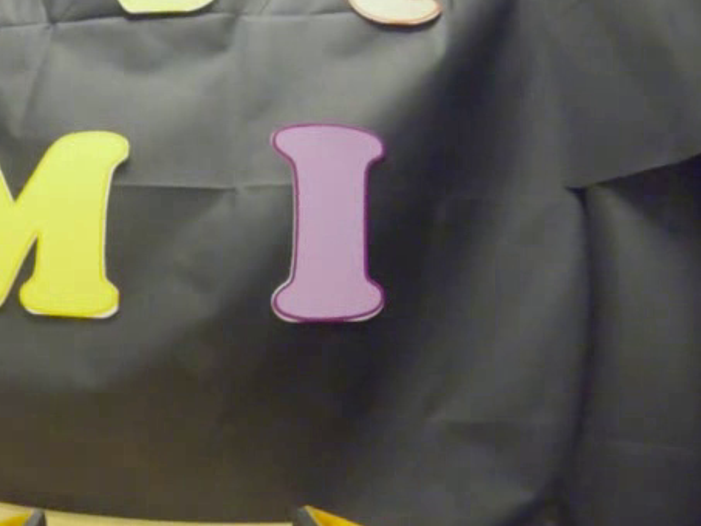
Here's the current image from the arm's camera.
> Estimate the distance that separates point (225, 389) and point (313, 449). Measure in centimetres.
17.5 centimetres
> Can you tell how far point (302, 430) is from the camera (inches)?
27.1 inches
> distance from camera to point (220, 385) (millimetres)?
650 millimetres
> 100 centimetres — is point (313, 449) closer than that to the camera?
yep
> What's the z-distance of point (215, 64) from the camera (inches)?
29.2 inches
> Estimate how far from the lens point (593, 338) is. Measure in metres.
0.697 metres
